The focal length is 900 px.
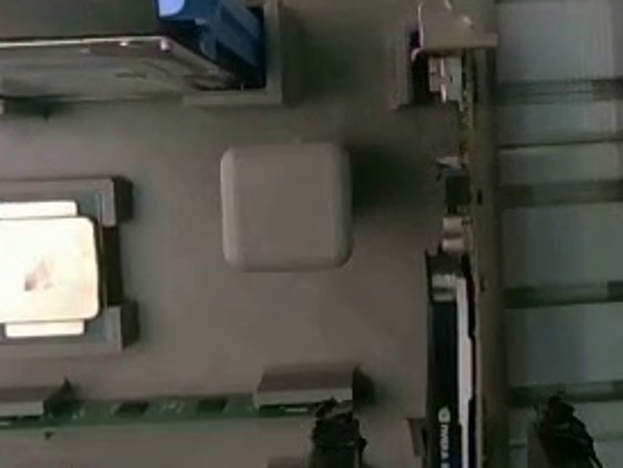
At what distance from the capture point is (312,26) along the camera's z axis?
1.111ft

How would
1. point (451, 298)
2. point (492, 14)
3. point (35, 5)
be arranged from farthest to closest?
point (492, 14)
point (451, 298)
point (35, 5)

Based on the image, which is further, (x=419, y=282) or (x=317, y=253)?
(x=419, y=282)

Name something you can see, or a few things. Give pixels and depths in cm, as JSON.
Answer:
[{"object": "tray", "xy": [360, 303], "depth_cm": 34.7}, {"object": "gpu", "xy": [453, 405], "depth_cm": 27.2}]

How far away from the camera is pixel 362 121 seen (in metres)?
0.341

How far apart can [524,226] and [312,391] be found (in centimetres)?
10.3

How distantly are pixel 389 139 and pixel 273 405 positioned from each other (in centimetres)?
10.7

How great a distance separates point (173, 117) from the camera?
345 millimetres

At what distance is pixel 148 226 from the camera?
13.74 inches

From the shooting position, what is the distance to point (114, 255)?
1.136 ft

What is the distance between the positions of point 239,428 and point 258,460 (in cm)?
3.2

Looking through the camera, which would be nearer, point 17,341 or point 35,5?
point 35,5

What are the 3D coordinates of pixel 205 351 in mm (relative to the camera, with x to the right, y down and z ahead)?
(-39, 44, 352)

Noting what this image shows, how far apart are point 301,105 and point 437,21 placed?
0.130 meters

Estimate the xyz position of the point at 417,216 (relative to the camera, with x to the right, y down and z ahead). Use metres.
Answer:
(0.041, -0.007, 0.343)

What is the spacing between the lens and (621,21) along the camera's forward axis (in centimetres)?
33.4

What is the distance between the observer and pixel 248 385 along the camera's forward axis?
352mm

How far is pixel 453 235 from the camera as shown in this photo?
27.2cm
